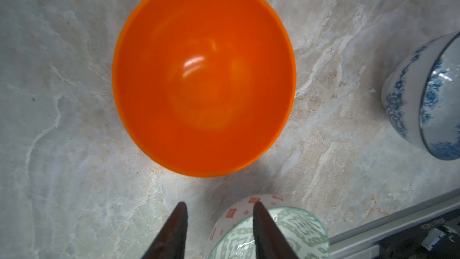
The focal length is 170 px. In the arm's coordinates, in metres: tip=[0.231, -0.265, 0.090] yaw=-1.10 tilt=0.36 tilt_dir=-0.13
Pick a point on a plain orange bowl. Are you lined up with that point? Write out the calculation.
Plain orange bowl: at (204, 68)
Where the gripper would land: (201, 152)
Error right in the image ≈ 0.003 m
Error up in the image ≈ 0.076 m
Image right, in the arm's axes = (cos(yaw), sin(yaw)) = (cos(-1.10), sin(-1.10)) = (0.454, -0.891)
Image up, in the arm's axes = (-sin(yaw), cos(yaw)) = (0.891, 0.454)
Move = error right * image right + error up * image up = 0.003 * (0.454, -0.891) + 0.076 * (0.891, 0.454) = (0.069, 0.032) m
Target = tip + move = (0.231, -0.265) + (0.069, 0.032) = (0.300, -0.233) m
Distance to move = sqrt(0.069^2 + 0.032^2) = 0.076 m
Lined up (within 0.02 m)? 0.076 >= 0.02, so no
